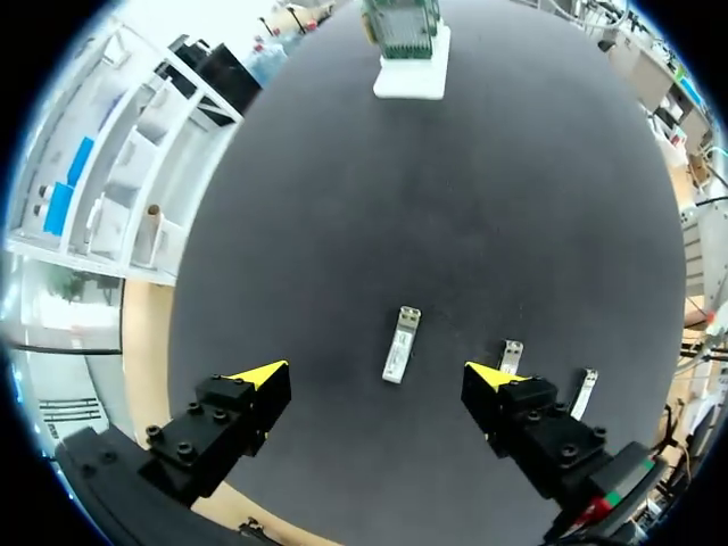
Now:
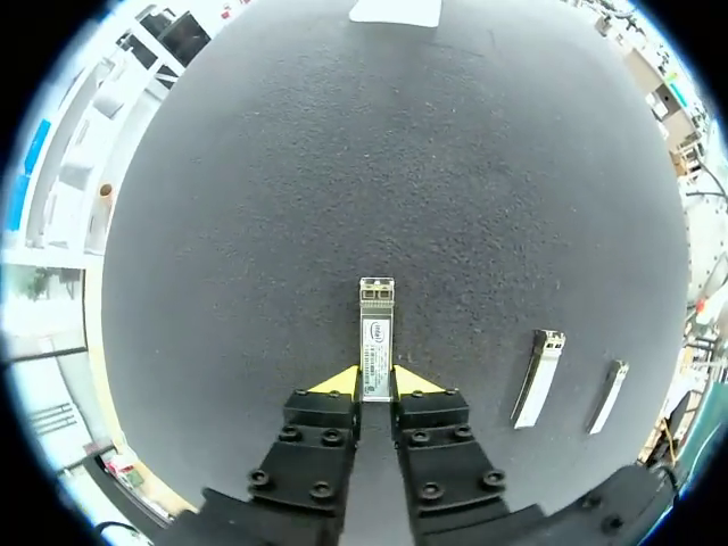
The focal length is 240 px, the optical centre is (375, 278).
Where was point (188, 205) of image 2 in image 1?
[255, 244]
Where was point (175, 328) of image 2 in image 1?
[241, 333]
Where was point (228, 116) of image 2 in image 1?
[282, 175]
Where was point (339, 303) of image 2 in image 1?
[366, 321]
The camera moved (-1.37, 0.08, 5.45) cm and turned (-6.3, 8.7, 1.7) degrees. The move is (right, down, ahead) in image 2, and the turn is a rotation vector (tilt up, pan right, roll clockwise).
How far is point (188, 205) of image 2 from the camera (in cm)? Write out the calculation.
Match in image 1: (255, 244)
Lens distortion: too large to triangulate
Estimated depth ≈ 11.4 cm
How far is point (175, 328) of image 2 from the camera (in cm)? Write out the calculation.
Match in image 1: (241, 333)
Lens distortion: too large to triangulate
Estimated depth ≈ 11.0 cm
